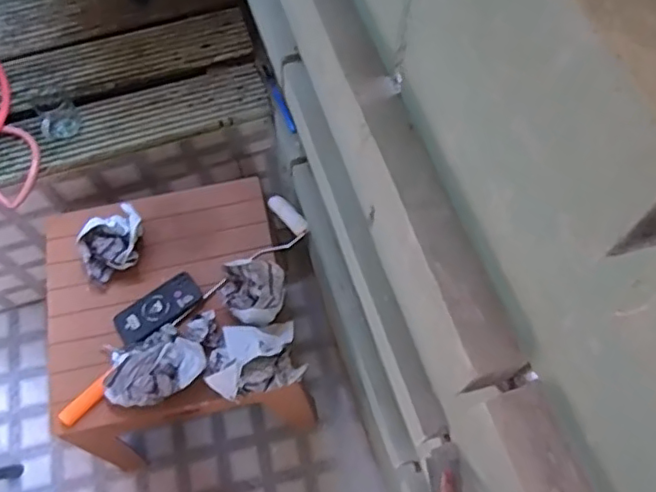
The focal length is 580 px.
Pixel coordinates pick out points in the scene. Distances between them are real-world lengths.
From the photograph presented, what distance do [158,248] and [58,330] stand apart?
250 mm

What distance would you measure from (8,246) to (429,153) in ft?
3.961

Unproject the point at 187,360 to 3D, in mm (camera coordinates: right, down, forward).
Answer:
(-249, 203, 1034)

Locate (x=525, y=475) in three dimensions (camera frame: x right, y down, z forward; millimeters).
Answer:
(138, 160, 407)

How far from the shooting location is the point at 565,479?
40.5 centimetres

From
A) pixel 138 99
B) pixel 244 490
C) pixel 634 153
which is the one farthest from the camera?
pixel 244 490

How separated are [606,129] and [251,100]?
1.130 meters

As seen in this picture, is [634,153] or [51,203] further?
[51,203]

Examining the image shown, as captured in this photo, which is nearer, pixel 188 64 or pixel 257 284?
pixel 257 284

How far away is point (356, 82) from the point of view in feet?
1.852

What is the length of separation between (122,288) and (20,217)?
1.107ft

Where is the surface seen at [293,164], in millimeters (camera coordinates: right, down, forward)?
(-73, -171, 1227)

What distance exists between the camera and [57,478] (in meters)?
1.447

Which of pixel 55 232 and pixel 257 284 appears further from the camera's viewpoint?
pixel 55 232

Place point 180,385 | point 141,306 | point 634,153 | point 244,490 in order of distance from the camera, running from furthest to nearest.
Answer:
1. point 244,490
2. point 141,306
3. point 180,385
4. point 634,153

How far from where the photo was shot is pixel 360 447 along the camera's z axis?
151.8 centimetres

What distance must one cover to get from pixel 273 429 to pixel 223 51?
3.071 feet

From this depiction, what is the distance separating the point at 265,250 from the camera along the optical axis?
121.8 cm

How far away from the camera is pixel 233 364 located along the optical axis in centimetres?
100.1

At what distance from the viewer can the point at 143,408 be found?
1050 millimetres

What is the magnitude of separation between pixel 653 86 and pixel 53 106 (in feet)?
4.201

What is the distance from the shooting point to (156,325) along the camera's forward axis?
112.6 cm

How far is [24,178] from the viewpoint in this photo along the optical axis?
47.13 inches
